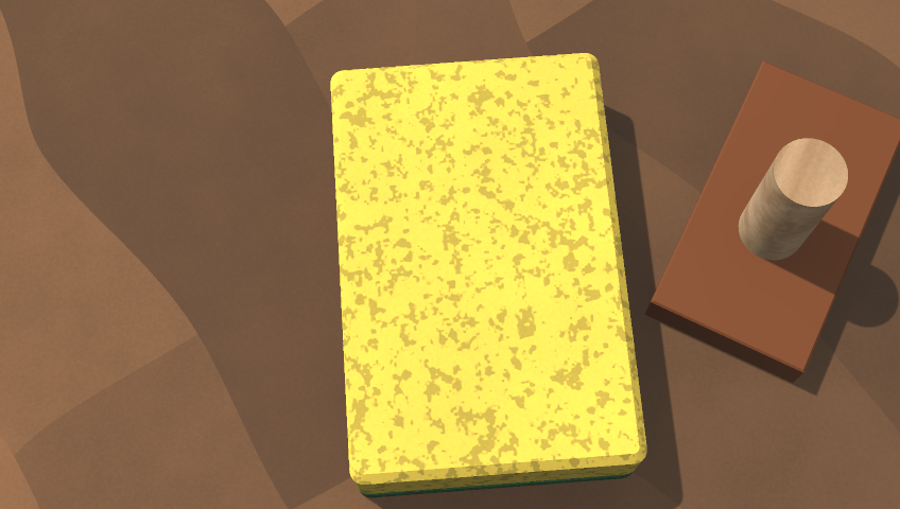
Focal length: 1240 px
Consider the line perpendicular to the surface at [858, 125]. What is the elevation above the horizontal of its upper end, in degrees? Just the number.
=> 90
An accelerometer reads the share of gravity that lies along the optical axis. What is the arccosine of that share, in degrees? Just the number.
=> 19
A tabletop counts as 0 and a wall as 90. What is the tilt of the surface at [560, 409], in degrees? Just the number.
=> 0
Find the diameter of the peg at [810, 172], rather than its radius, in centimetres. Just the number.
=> 1.6
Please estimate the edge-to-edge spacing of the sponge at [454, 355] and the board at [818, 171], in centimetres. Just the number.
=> 0.7
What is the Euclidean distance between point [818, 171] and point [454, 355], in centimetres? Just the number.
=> 9.1
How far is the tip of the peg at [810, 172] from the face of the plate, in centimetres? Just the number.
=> 3.7
